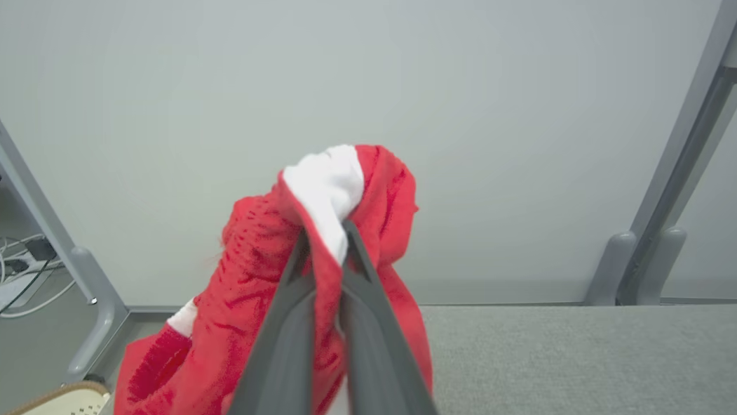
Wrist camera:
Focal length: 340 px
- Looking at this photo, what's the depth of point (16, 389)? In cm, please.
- around 61.9 centimeters
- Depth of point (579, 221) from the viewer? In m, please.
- around 0.574 meters
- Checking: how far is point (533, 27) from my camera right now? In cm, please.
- around 43.4 centimeters
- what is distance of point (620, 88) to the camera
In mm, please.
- around 465 millimeters
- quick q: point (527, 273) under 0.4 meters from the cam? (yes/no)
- no
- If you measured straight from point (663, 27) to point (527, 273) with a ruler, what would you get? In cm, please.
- around 39.9 centimeters
